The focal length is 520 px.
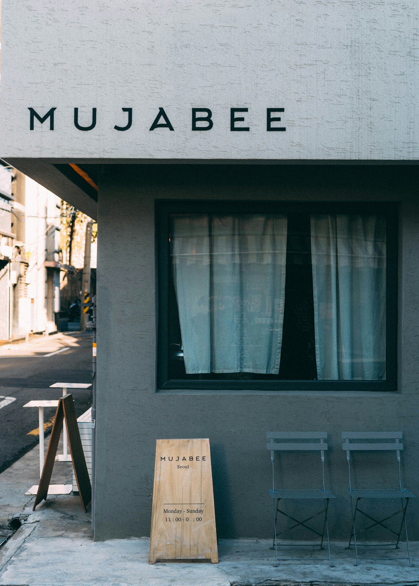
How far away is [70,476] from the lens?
601 cm

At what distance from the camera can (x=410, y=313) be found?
430 cm

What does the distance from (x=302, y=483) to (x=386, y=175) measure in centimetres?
265

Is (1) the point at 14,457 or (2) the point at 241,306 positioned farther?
(1) the point at 14,457

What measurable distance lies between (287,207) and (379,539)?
2.84m

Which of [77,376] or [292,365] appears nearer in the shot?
[292,365]

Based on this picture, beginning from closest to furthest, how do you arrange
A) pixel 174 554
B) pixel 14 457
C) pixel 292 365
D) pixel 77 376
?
pixel 174 554, pixel 292 365, pixel 14 457, pixel 77 376

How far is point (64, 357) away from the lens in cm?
1691

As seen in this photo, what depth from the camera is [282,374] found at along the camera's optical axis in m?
4.48

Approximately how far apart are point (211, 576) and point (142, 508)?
33.6 inches

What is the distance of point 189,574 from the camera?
11.9 feet

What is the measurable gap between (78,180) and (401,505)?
393 cm

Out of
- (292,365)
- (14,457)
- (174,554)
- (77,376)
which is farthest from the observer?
(77,376)

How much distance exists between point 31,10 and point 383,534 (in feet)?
16.1

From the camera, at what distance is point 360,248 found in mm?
4551

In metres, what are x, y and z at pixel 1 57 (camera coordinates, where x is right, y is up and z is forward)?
(-1.52, 1.72, 3.78)

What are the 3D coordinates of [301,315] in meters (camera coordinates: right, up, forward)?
(0.81, -0.20, 4.54)

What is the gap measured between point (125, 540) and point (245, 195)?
2991 mm

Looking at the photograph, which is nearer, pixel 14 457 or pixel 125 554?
pixel 125 554

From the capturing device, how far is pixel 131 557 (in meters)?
3.87

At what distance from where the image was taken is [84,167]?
14.2 ft

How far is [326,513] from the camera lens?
3934 mm

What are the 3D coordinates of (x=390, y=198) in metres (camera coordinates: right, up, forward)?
(1.52, 0.79, 4.33)
